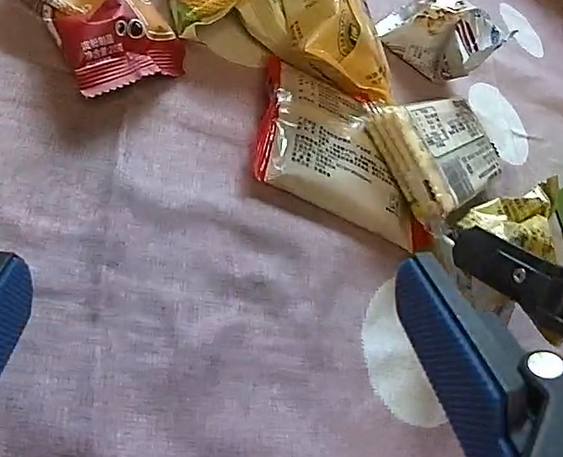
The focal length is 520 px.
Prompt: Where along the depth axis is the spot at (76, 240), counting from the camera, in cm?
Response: 15.5 centimeters

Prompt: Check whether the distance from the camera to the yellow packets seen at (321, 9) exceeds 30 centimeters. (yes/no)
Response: no

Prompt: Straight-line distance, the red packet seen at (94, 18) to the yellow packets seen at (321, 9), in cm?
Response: 9.7 centimeters

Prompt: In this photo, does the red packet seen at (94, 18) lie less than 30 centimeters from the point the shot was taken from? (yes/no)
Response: yes

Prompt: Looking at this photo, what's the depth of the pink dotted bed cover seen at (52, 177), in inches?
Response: 6.2 inches

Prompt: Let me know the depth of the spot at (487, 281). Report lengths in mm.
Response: 192 millimeters

